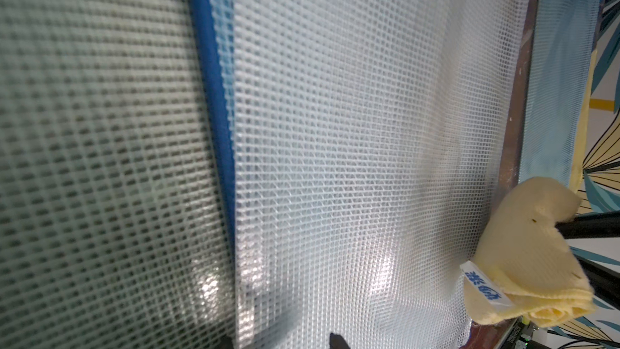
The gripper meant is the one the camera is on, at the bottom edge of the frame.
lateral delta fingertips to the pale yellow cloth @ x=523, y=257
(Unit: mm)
164 millimetres right, more or less.
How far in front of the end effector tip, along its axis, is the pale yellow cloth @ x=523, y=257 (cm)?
About 6.8 centimetres.
